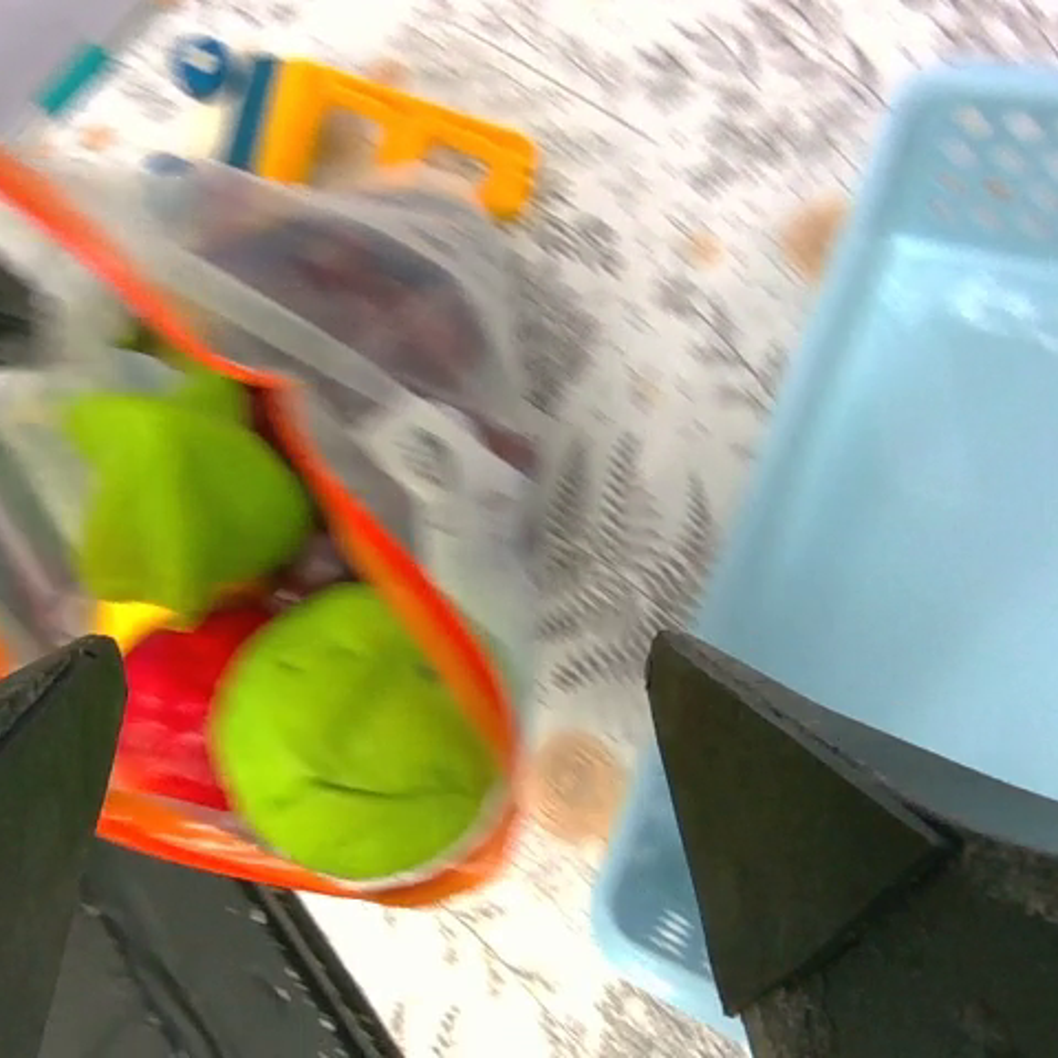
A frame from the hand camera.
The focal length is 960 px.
Question: Jaw opening for the wrinkled green ball at pixel (355, 770)?
(1) 25.3 cm (2) 11.5 cm (3) 5.3 cm
Answer: (3) 5.3 cm

Question: From where this photo was taken, how far away is the light-blue basket?
(1) 32.6 cm (2) 15.0 cm
Answer: (1) 32.6 cm

